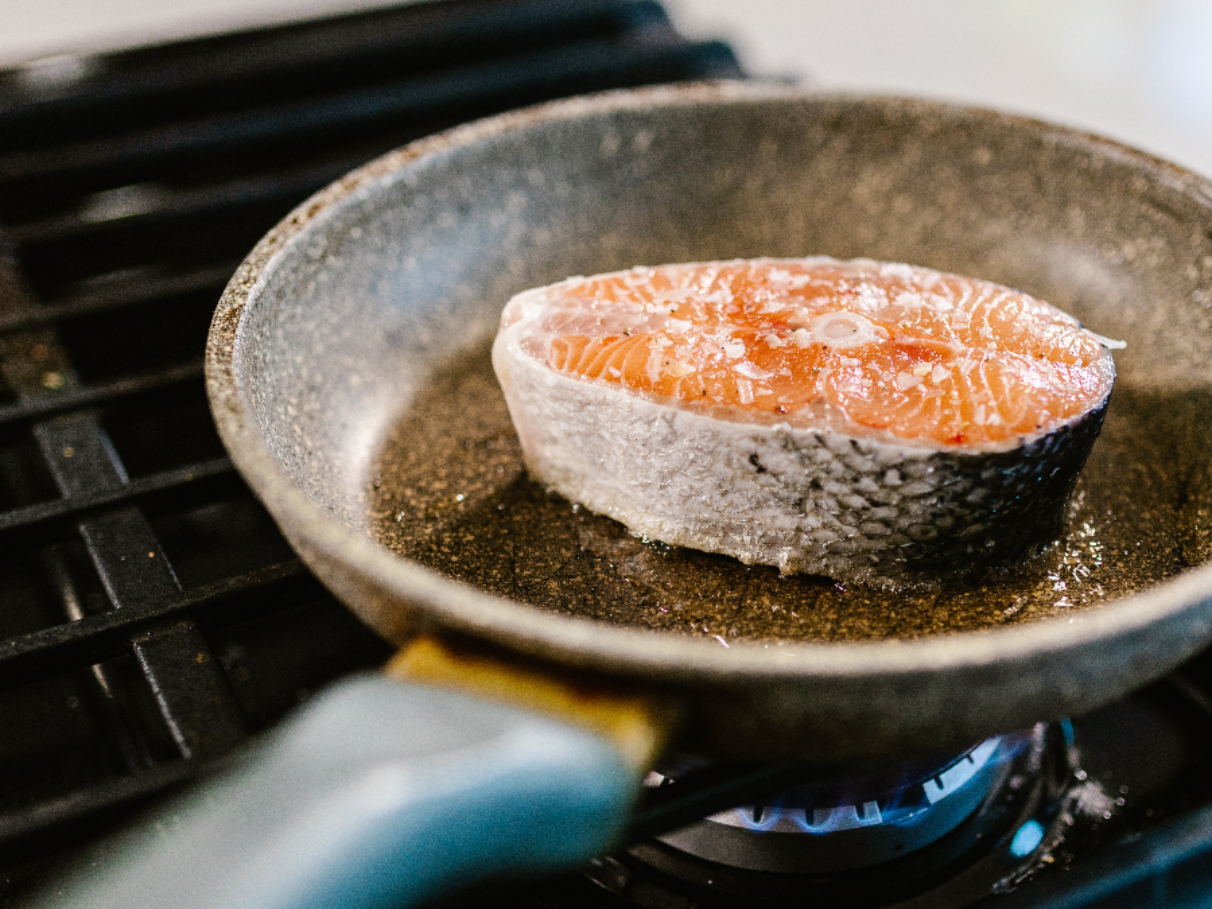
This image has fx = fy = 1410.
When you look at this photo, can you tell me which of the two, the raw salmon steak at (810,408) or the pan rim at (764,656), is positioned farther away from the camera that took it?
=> raw salmon steak
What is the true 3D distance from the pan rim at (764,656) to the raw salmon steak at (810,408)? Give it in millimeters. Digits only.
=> 99
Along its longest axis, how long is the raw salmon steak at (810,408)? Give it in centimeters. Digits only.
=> 14.2
